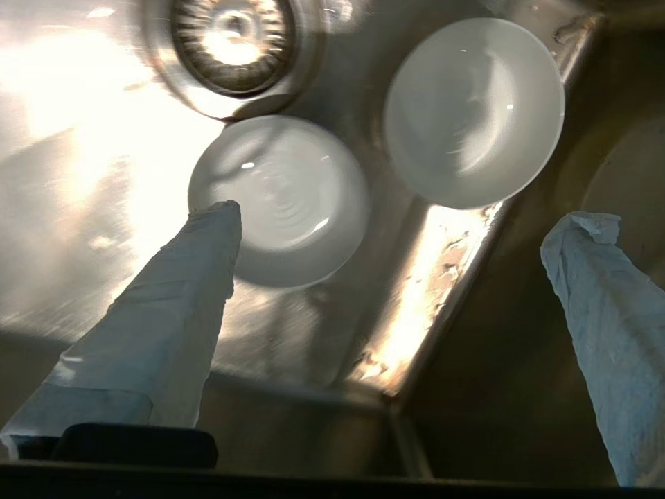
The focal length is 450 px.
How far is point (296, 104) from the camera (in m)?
0.319
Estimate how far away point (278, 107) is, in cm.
31.8
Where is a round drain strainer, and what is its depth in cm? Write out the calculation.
Position in the image: (233, 33)
Endpoints: (176, 47), (293, 47)
Size in the image = 293 − 176 = 117 px
Physical size ≈ 7.7 cm
Distance = focal length × physical size / size in the image = 450 × 7.7 / 117 = 29.6 cm
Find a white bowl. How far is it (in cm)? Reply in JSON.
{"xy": [473, 120], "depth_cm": 33.7}
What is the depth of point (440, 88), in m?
0.324
